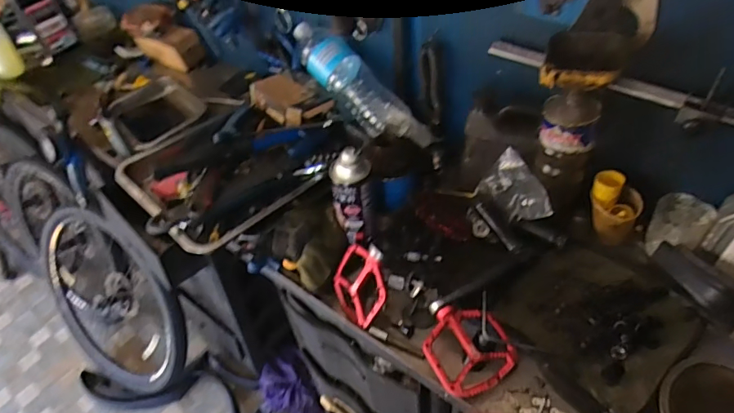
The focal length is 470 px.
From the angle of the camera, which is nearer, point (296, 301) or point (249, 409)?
point (296, 301)

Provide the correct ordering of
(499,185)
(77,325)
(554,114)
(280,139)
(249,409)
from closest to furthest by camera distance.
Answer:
1. (554,114)
2. (499,185)
3. (280,139)
4. (249,409)
5. (77,325)

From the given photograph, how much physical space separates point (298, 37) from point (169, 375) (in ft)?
3.465

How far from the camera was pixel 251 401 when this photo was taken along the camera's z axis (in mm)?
1496

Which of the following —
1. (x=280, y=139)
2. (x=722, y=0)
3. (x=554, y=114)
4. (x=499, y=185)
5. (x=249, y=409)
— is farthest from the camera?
(x=249, y=409)

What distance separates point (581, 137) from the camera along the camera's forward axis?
0.627 meters

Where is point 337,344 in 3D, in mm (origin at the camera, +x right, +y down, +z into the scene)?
(-49, 230, 773)

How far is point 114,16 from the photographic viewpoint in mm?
1528

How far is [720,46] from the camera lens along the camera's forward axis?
21.25 inches

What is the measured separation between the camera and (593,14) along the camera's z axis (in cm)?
59.3

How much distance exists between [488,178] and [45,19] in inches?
55.04

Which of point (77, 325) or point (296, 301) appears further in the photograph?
point (77, 325)

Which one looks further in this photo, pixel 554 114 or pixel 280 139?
pixel 280 139

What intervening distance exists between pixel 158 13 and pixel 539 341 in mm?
1267

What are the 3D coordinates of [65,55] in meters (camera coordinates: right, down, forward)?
(-0.916, -0.461, 1.417)

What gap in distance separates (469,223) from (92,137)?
36.57 inches

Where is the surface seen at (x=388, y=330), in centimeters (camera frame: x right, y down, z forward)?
(3.2, 18.1, 68.0)

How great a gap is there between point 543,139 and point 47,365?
1831 millimetres

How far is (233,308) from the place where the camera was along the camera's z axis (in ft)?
4.071

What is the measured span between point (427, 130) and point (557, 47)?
337 millimetres

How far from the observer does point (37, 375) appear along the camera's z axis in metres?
1.635

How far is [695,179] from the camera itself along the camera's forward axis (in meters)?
0.637

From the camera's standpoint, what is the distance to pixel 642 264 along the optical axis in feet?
2.354
